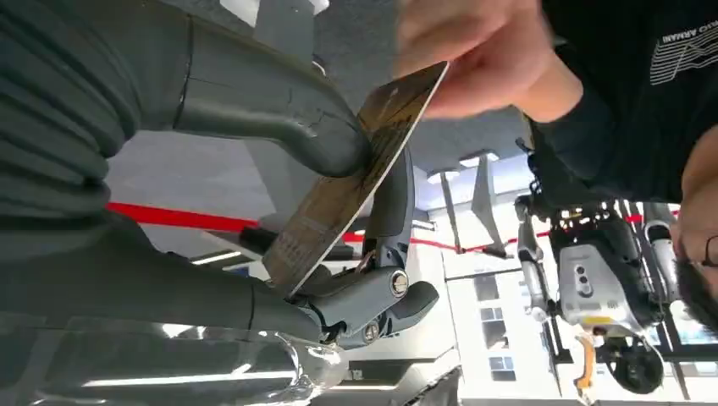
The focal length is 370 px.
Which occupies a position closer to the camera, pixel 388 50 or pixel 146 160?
pixel 388 50

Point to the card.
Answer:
(355, 178)

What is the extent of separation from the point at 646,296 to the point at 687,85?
1.19 metres

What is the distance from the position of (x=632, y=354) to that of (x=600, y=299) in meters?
0.26

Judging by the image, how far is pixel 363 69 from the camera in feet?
6.32

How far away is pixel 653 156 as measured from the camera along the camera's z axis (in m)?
0.58

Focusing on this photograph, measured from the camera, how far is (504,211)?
490.6 cm

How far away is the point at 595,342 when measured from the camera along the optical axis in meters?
1.52

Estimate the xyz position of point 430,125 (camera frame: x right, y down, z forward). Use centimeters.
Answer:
(52.2, -59.2, 270.3)

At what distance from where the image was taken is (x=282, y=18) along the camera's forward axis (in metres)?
1.24

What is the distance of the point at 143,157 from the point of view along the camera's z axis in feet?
8.60

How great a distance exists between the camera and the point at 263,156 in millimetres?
1172

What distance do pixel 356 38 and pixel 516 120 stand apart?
1634mm

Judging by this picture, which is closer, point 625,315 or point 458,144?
point 625,315

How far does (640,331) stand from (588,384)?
287 mm

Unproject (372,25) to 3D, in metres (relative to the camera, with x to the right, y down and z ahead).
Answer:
(0.055, -0.795, 1.609)

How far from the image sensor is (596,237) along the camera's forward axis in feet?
5.08

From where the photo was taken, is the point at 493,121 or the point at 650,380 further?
the point at 493,121
